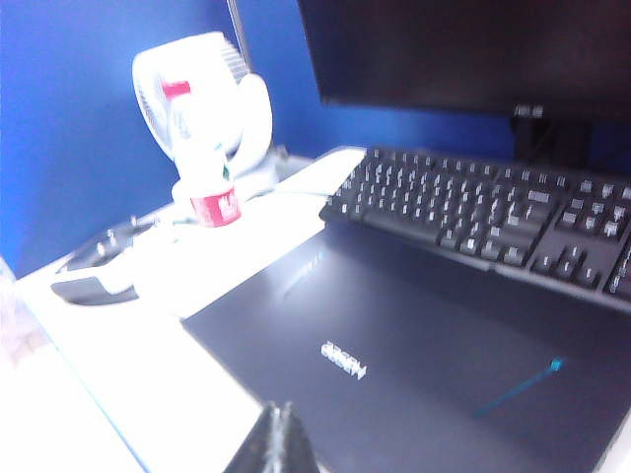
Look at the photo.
To be in line with the lid at pixel <425, 365>, the fingertips should slide 3 inches right.
Measured along the approach axis, the fingertips are short of the lid at pixel <425, 365> by 7 inches.
